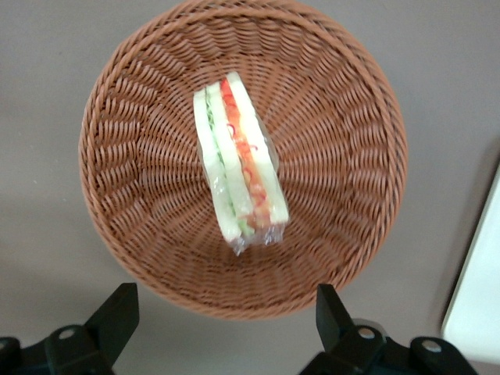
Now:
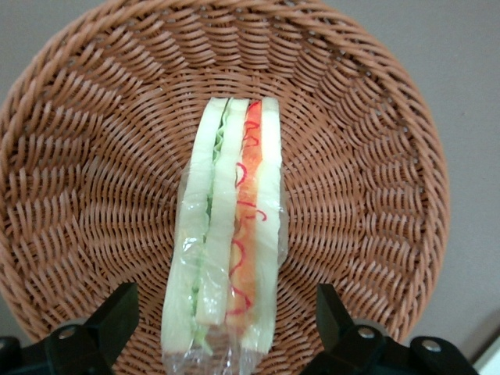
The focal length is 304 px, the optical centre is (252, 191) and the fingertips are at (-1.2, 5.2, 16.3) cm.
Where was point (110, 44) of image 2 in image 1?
[118, 92]
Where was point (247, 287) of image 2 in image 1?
[259, 189]
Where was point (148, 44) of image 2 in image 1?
[139, 79]
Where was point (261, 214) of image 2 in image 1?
[253, 147]
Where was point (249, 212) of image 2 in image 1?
[245, 149]
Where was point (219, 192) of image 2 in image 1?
[223, 147]
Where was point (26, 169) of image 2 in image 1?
[108, 195]
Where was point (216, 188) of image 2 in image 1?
[220, 145]
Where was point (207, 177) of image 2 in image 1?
[212, 142]
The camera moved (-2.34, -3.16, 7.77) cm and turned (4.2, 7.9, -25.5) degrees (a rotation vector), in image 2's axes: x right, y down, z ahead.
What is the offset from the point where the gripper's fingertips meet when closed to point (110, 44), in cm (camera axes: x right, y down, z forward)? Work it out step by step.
In image 1: (118, 92)
Lens distortion: small
Without the rotation = (118, 92) rotated by (-4.2, -7.9, 25.5) degrees = (125, 52)
Disparity in x = 125 - 110 = 15 px
Pixels from centre = 125 - 252 = -127 px
Depth = (focal length × move right - pixels from centre × move ahead) / disparity = (304 × (-2.34) - (-127) × 7.77) / 15 = (-711.36 - (-986.79)) / 15 = 275.43 / 15 = 18.4 cm
Right of the camera = (x - centre x) × depth / focal length = (110 - 252) × 18.4 / 304 = -8.6 cm
Down from the camera = (y - centre y) × depth / focal length = (44 - 191) × 18.4 / 304 = -8.9 cm
From the fingertips = (right, down, depth) - fingertips = (-8.6, -8.9, 18.4) - (-1.2, 5.2, 16.3) = (-7.4, -14.1, 2.1) cm
Between the fingers? no
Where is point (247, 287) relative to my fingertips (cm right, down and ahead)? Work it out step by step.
In image 1: (259, 189)
Lens distortion: small
Without the rotation = (259, 189) rotated by (-4.2, -7.9, 25.5) degrees = (214, 205)
Disparity in y = 205 - 287 = -82 px
Pixels from centre = 205 - 191 = 14 px
Depth = (focal length × move down - pixels from centre × move ahead) / disparity = (304 × (-3.16) - 14 × 7.77) / (-82) = (-960.64 - 108.78) / (-82) = -1069.42 / (-82) = 13.0 cm
Right of the camera = (x - centre x) × depth / focal length = (247 - 252) × 13.0 / 304 = -0.2 cm
Down from the camera = (y - centre y) × depth / focal length = (287 - 191) × 13.0 / 304 = 4.1 cm
From the fingertips = (right, down, depth) - fingertips = (-0.2, 4.1, 13.0) - (-1.2, 5.2, 16.3) = (1.0, -1.1, -3.3) cm
Between the fingers? maybe
